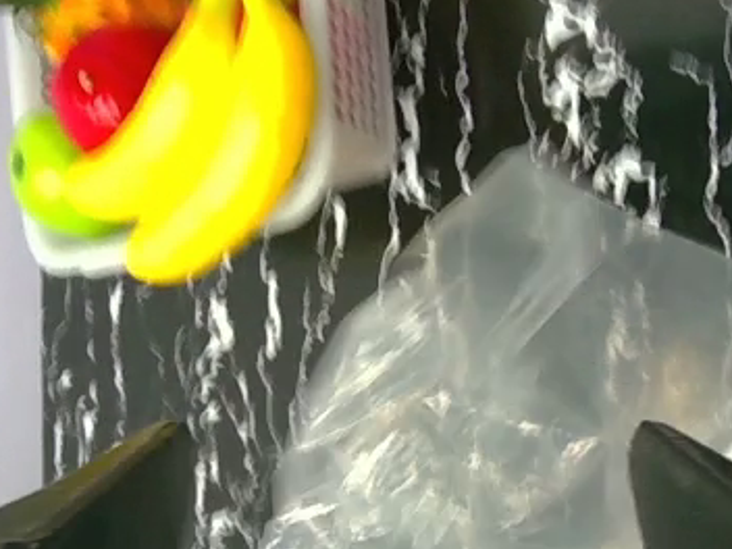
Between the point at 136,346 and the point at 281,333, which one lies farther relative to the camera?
the point at 136,346

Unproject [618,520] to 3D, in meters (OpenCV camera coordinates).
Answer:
(0.124, 0.121, 0.384)

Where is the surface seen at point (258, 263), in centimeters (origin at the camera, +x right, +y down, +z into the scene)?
(-7.0, -0.7, 55.0)

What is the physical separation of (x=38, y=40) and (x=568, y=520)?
0.428 m

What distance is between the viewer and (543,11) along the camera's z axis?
417 millimetres

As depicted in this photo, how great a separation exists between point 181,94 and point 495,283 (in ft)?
0.602

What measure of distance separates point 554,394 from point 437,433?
0.250 ft

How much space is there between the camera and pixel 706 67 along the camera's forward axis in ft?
1.190

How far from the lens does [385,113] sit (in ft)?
1.496

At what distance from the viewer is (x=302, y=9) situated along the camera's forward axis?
37.6 cm

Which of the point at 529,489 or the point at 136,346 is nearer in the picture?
the point at 529,489

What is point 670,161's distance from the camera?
372mm

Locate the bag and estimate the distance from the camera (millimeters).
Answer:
(574,452), 399 millimeters

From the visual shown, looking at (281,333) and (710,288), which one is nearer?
(710,288)

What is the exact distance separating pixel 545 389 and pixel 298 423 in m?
0.182

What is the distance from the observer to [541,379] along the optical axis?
412mm

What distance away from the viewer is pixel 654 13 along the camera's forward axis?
0.379 m

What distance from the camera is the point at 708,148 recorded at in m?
0.361
